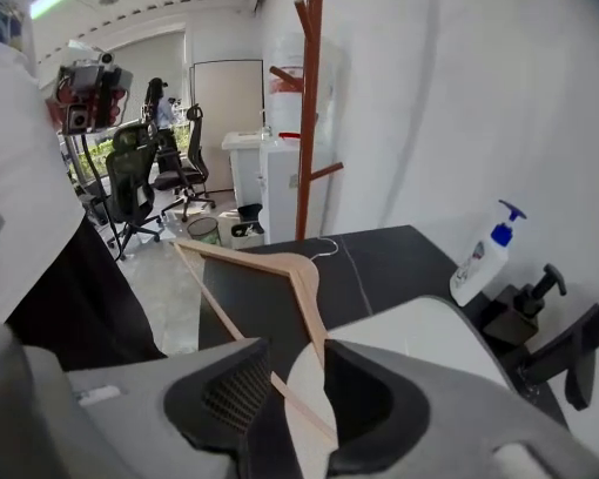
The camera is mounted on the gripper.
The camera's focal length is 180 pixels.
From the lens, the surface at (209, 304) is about 8 in away.
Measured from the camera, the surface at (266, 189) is 31 in away.
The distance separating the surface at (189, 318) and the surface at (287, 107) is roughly 49 in.
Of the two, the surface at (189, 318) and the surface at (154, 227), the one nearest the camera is the surface at (189, 318).
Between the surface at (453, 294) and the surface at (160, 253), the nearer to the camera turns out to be the surface at (453, 294).
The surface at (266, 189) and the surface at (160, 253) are 52 in apart.
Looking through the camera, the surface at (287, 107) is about 24 in away.
